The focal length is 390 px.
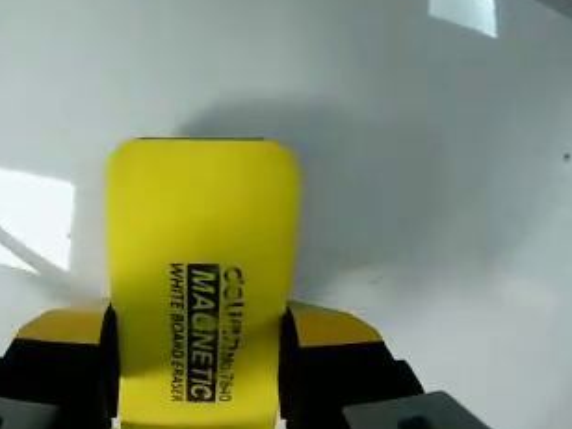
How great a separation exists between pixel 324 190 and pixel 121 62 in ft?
0.302

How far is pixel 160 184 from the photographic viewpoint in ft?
0.284

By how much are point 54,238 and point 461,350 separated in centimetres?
20.1

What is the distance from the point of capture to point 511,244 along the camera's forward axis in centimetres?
17.9

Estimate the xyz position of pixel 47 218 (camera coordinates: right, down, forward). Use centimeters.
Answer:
(-9.3, 0.5, 13.4)

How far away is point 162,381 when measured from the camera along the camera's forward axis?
9.6 cm

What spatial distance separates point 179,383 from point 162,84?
0.103 meters

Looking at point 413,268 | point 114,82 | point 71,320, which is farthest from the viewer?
point 413,268

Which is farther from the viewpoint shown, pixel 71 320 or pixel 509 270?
pixel 509 270

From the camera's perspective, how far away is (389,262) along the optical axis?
0.165m

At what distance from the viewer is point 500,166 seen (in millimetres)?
169

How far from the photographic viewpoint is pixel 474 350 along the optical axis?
188 millimetres

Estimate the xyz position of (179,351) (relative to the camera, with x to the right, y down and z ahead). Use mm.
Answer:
(-26, 37, 95)

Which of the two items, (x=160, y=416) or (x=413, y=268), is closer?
(x=160, y=416)

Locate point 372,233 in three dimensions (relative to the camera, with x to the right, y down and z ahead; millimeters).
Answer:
(36, 8, 161)

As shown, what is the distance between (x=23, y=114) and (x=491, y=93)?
0.205m

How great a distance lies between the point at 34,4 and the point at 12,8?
1.1cm

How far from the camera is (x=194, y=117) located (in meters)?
0.138

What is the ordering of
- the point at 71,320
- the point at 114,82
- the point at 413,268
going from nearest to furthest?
1. the point at 71,320
2. the point at 114,82
3. the point at 413,268

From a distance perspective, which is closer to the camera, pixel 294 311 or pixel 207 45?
pixel 294 311

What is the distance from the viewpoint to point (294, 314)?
0.100 meters

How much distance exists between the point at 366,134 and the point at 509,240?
100mm

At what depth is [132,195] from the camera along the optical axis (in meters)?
0.085
